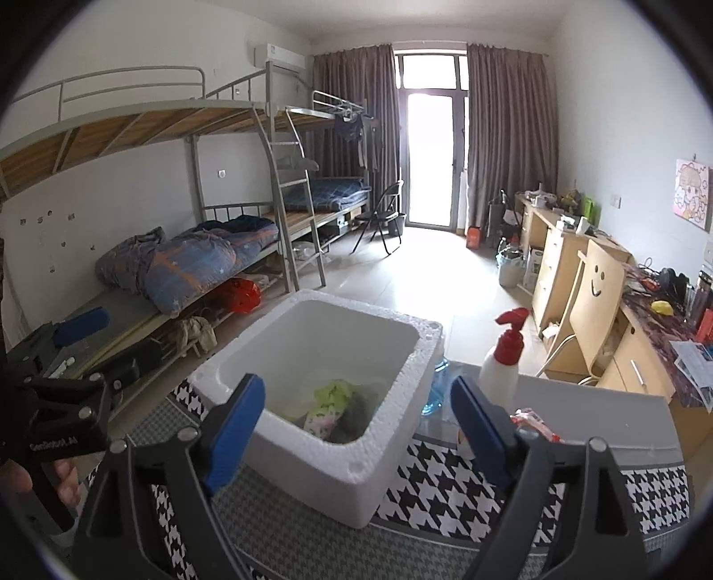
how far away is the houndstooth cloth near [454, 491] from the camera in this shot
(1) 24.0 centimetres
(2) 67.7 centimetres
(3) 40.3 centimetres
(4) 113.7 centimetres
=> (1) 24.0 centimetres
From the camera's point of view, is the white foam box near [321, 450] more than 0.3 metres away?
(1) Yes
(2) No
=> (2) No
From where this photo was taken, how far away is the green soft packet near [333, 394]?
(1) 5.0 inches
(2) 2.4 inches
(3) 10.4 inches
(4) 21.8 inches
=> (3) 10.4 inches
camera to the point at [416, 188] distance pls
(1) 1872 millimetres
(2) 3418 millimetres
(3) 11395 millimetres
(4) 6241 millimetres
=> (2) 3418 millimetres
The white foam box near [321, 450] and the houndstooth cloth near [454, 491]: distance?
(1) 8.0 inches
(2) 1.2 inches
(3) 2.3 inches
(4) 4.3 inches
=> (1) 8.0 inches
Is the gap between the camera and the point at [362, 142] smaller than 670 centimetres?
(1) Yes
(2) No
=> (1) Yes
